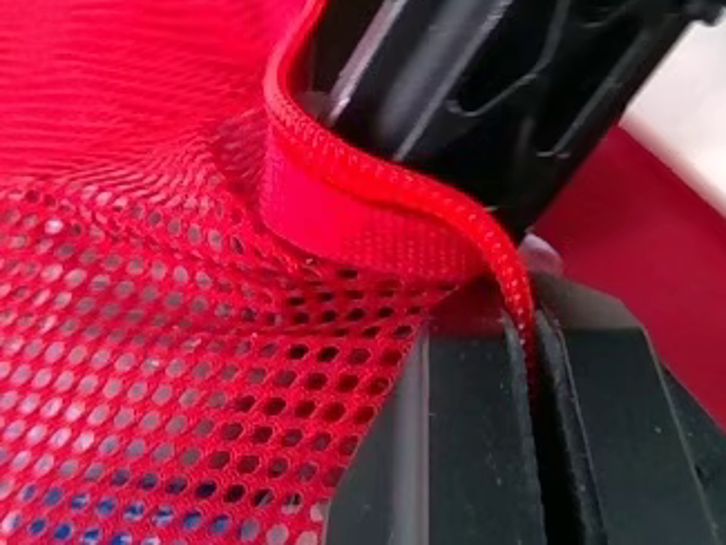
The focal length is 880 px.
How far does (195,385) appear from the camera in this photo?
0.397ft

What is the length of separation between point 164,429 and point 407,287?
3.7 centimetres

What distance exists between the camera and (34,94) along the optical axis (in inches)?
7.47

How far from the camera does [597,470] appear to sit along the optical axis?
0.203 ft

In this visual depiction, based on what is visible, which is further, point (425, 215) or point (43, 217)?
point (43, 217)

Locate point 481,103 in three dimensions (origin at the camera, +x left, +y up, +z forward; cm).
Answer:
(-1.4, 1.9, 9.9)

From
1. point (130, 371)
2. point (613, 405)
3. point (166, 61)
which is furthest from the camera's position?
point (166, 61)

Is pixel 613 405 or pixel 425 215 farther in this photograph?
pixel 425 215

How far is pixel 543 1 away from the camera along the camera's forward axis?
0.302 ft

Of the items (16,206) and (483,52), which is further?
(16,206)

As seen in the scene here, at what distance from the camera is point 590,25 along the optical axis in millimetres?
95

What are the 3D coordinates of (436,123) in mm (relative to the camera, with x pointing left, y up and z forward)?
(-8, 17, 99)

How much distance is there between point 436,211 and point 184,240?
0.051 meters

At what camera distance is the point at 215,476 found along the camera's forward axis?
113 millimetres

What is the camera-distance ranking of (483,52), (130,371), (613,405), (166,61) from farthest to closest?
(166,61), (130,371), (483,52), (613,405)

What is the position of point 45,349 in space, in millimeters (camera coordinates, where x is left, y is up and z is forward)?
(46, -11, 133)

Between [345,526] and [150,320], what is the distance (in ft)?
0.237

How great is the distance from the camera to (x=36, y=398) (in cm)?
13.0

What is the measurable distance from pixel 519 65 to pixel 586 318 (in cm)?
3.4

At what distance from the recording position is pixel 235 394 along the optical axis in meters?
0.118

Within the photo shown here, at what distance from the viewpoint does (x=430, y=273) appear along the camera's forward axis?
0.107 meters

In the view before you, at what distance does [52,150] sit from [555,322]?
13.1 centimetres

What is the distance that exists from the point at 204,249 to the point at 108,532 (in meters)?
0.040
